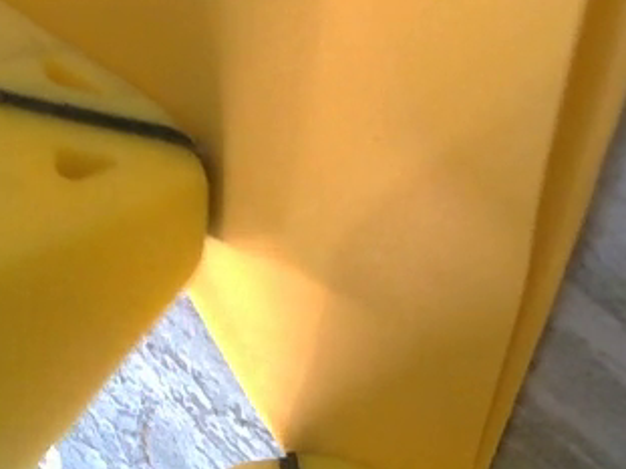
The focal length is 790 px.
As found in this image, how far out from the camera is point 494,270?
0.203 feet

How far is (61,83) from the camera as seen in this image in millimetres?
77

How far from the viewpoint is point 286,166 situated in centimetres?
7.0

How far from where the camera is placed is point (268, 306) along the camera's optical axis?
0.082 m

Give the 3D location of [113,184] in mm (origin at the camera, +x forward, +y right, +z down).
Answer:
(67, -17, -4)

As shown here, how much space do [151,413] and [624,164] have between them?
84 millimetres

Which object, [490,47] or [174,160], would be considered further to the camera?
[174,160]

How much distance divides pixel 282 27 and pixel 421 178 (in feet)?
0.055

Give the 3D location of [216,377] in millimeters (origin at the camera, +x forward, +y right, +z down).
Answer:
(100, -12, 18)

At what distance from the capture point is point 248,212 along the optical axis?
7.7 cm

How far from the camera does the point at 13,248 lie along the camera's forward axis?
5.6 cm

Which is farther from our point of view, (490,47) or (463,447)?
(463,447)

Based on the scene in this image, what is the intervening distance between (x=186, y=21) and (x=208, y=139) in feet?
0.039

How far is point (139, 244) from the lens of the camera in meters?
0.071

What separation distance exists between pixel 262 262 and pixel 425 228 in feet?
0.068

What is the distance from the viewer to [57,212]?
61 mm

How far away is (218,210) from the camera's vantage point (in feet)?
0.262

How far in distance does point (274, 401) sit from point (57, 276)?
0.036 m

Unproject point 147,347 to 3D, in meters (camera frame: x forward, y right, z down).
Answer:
(0.109, -0.023, 0.016)

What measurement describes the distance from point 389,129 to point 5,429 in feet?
0.131
